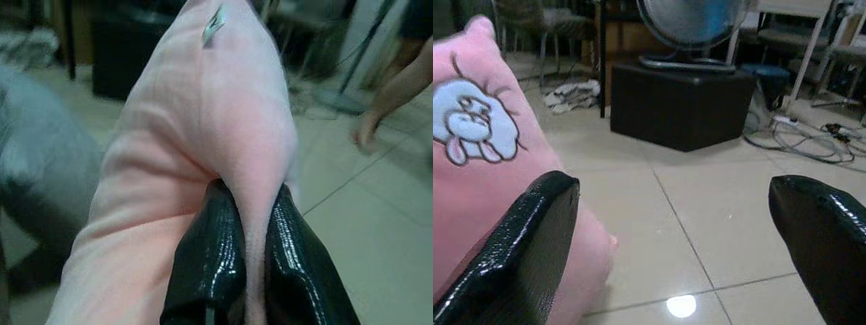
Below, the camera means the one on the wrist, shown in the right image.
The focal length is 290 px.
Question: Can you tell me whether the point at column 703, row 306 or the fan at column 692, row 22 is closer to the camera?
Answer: The point at column 703, row 306

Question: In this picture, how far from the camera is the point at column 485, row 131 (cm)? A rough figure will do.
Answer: 27 centimetres

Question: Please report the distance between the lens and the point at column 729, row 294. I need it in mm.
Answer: 638 millimetres

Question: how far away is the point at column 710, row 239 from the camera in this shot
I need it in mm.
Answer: 775 millimetres

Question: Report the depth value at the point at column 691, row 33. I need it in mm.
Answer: 1092 millimetres

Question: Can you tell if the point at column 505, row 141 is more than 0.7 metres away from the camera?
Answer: No

